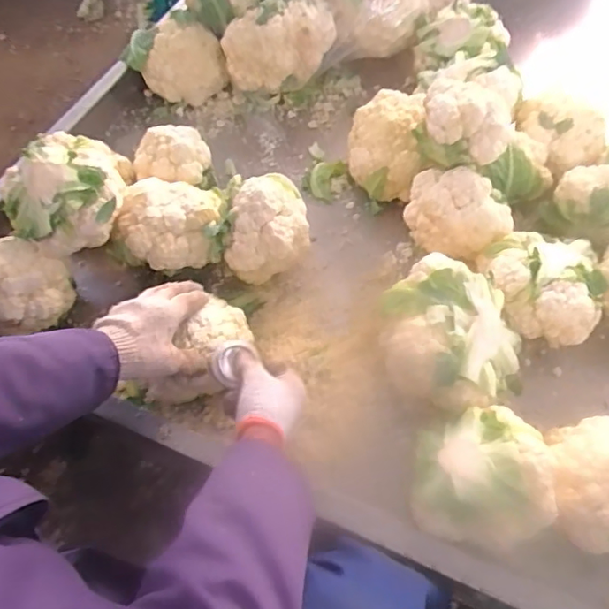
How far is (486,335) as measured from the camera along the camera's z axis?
26.30 inches

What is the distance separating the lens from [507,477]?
0.57 meters

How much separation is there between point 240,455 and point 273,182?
0.39 meters

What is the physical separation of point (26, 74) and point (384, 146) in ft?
4.09

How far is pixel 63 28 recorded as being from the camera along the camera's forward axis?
1721mm

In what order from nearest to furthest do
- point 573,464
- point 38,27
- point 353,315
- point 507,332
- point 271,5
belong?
point 573,464, point 507,332, point 353,315, point 271,5, point 38,27

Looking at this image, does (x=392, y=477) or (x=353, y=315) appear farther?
(x=353, y=315)

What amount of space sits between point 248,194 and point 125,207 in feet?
0.59

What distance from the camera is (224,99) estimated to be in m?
1.07

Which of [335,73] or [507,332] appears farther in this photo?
[335,73]

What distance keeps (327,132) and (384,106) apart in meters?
0.18

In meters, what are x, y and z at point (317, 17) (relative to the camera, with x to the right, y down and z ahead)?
(0.023, -0.497, 0.980)

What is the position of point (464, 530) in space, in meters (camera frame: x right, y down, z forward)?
(0.164, 0.233, 0.575)

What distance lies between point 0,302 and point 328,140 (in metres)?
0.61

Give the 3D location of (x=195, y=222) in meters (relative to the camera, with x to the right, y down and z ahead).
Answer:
(-0.151, -0.114, 0.784)

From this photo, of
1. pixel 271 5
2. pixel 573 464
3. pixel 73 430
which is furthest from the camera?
pixel 73 430

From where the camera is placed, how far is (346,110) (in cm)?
108.5

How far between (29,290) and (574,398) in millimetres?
737

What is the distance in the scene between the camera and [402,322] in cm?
66.5

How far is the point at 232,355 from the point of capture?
685 millimetres

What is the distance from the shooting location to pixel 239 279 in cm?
78.9

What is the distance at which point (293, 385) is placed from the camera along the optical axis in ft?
2.14

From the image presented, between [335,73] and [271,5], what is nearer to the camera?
[271,5]
